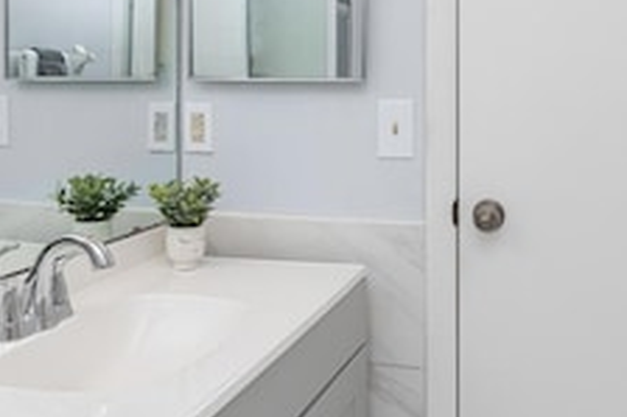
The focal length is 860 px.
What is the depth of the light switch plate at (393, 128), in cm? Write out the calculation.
Edges: (396, 98), (396, 159)
Real size ≈ 13.2 cm
Size in pixels = 159 − 98 = 61 px
Distance from the camera = focal length × real size ÷ size in pixels = 860 × 13.2 ÷ 61 = 186.1 cm
